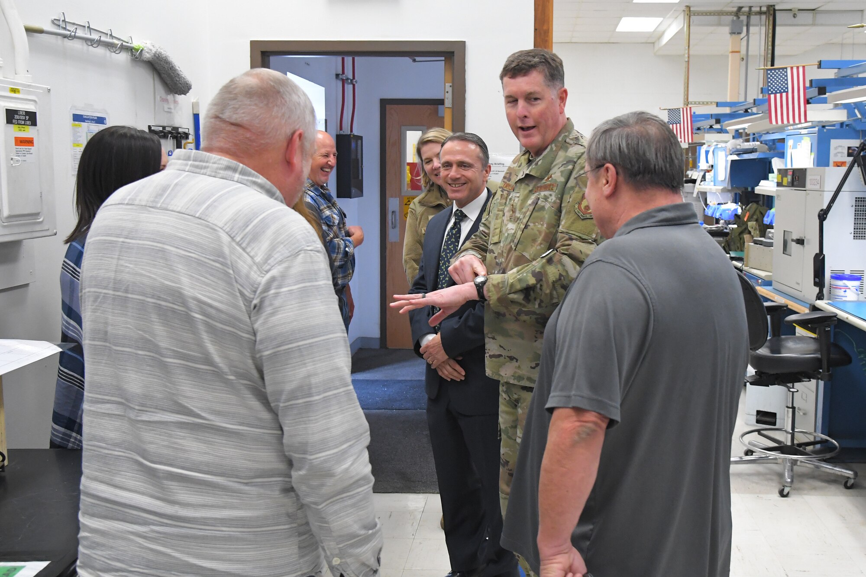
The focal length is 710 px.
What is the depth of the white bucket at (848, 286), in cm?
366.0
